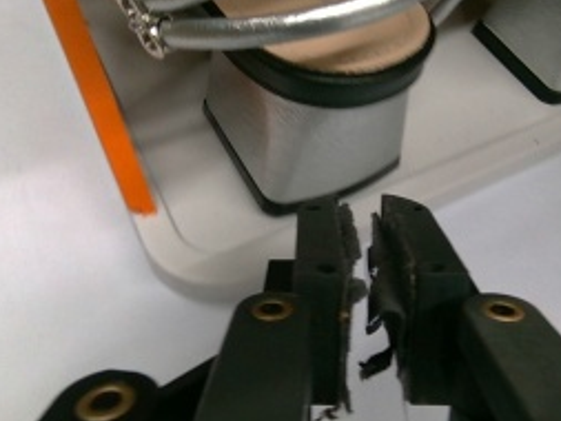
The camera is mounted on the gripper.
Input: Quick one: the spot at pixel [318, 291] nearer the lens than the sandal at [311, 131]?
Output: yes
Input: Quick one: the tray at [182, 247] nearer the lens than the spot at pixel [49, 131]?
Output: yes
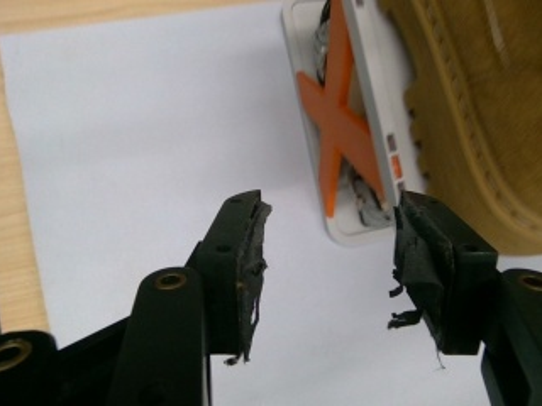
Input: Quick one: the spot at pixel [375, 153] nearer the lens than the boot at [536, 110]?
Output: no
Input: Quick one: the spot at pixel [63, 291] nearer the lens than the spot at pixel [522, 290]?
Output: no
